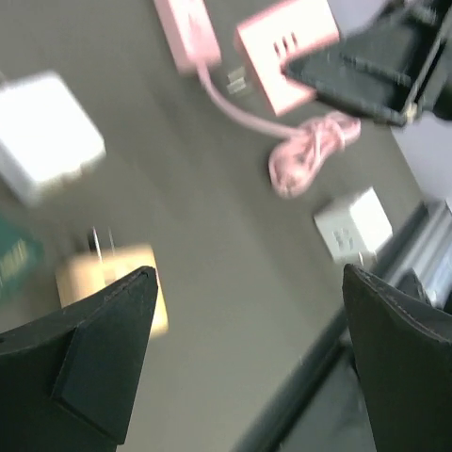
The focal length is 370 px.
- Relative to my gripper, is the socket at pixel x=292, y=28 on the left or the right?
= right
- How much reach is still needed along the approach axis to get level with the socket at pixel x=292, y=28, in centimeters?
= 16.7
